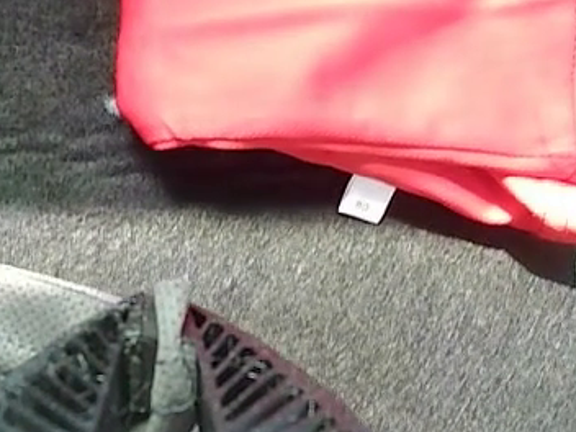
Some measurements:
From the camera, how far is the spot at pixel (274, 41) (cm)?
roughly 21.2 cm
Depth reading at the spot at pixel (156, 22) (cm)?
roughly 20.9 cm
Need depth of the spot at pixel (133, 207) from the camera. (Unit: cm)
roughly 23.0 cm
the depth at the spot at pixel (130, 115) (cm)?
roughly 20.7 cm
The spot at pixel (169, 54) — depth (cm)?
roughly 20.7 cm
